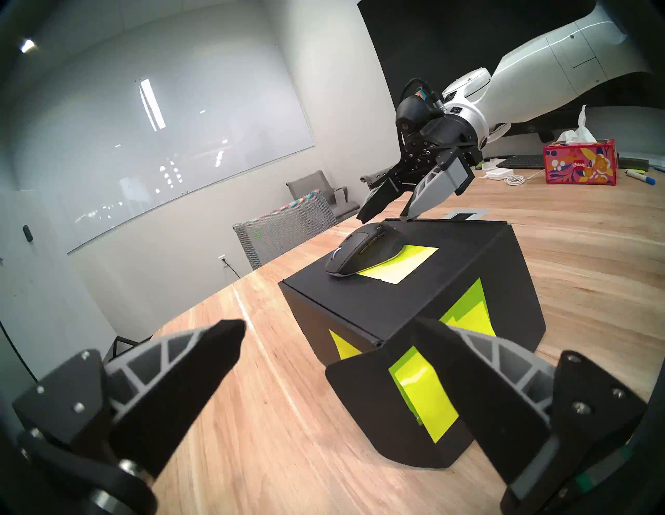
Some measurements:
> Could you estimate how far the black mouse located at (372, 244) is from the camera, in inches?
12.0 in from the camera.
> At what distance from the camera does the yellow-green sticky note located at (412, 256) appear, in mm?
Somewhere near 286 mm.
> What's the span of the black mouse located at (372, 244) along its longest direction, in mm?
Probably 101 mm.
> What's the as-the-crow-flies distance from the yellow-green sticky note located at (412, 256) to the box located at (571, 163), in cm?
roughly 75.4 cm
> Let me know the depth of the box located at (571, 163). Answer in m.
The camera is 0.613 m from the box located at (571, 163).
